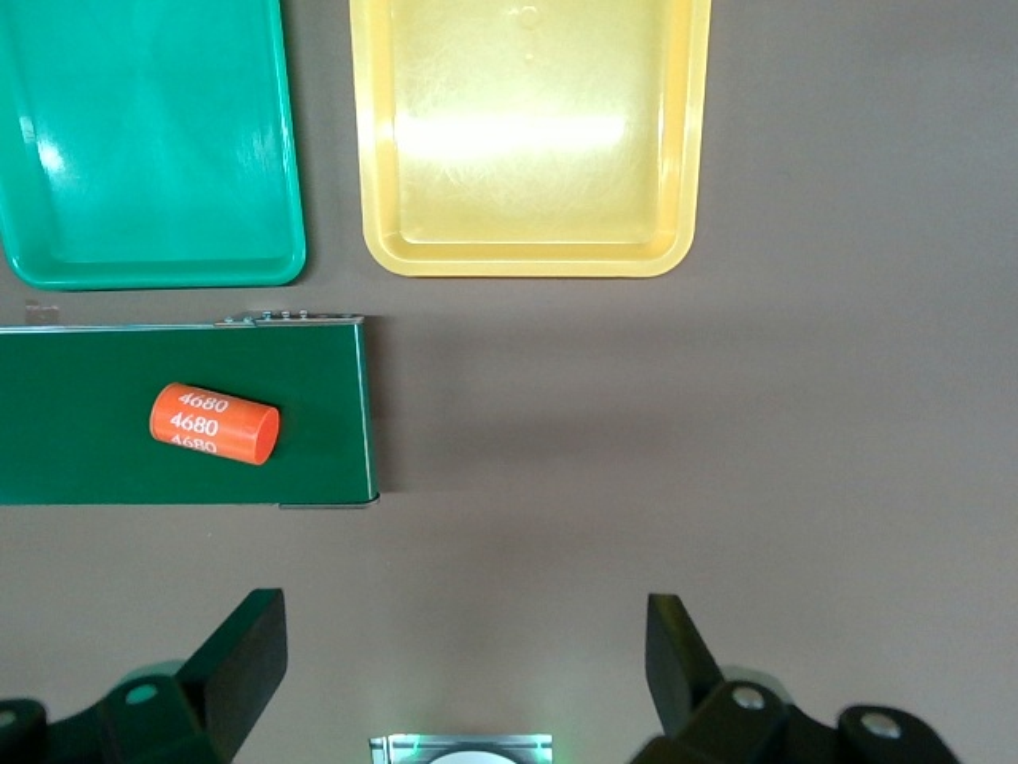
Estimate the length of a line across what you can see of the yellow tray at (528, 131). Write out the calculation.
Actual size ≈ 26.3 cm
Edge pixels: (358, 138), (699, 138)
Apparent size = 699 - 358 = 341 px
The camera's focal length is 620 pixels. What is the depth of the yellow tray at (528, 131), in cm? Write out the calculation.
Distance from the camera = focal length * actual size / apparent size = 620 * 26.3 / 341 = 47.8 cm
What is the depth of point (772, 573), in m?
0.60
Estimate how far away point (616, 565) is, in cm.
60.0
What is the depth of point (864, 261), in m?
0.52
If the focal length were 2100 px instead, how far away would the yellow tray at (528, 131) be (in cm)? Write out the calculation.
Distance from the camera = focal length * actual size / apparent size = 2100 * 26.3 / 341 = 162.0 cm
